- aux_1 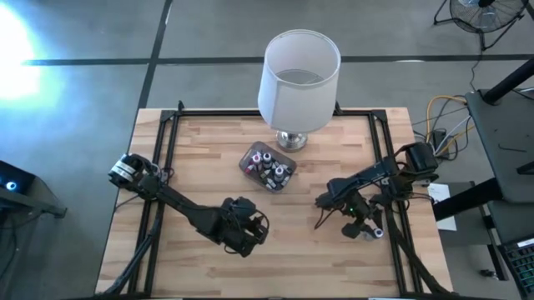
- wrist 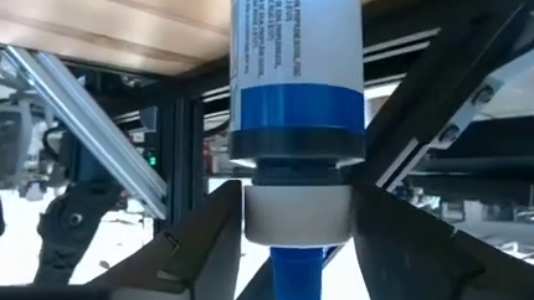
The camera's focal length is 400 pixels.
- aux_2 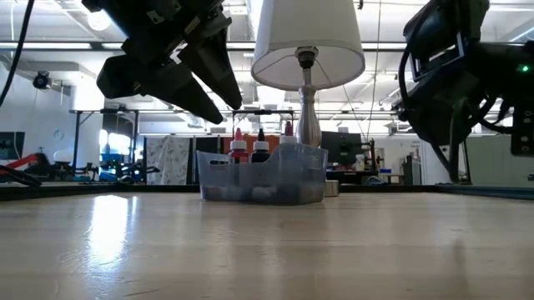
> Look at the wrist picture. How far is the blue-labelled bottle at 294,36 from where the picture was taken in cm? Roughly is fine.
about 9 centimeters
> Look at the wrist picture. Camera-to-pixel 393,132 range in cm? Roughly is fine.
about 16 centimeters
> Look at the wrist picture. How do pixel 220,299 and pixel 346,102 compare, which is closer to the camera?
pixel 220,299
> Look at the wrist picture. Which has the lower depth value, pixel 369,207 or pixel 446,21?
pixel 369,207
